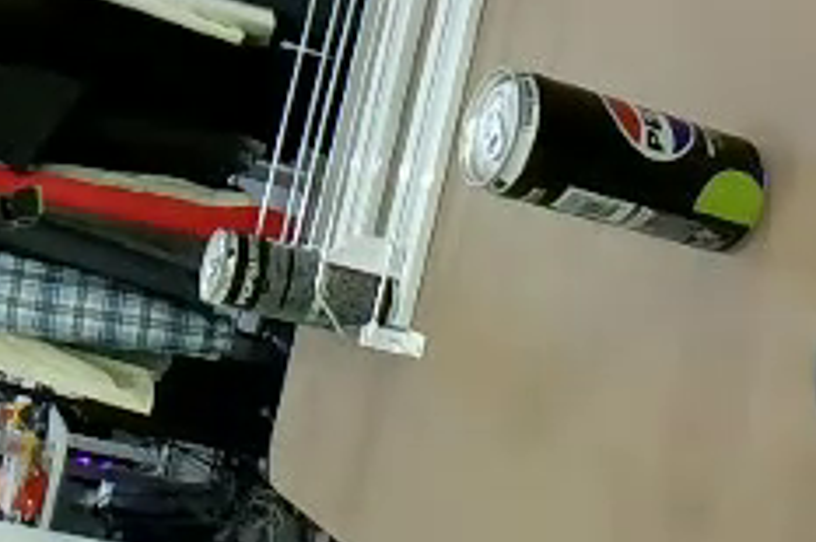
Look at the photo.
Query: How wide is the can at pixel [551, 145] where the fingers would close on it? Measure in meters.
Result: 0.052 m
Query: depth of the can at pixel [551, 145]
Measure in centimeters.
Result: 52.0 cm
